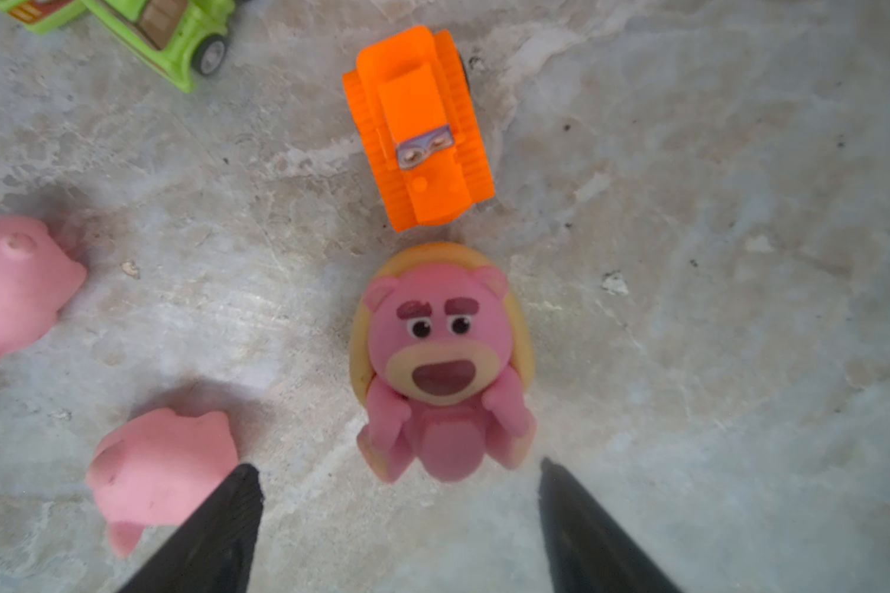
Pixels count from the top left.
### Need to align with the orange car near [420, 133]: what's my horizontal and vertical correction?
(a) right: 0 inches / down: 3 inches
(b) right: 0 inches / up: 3 inches
b

### How far does the hand have to reach forward to get level with the orange car near [420, 133]?
1 inch

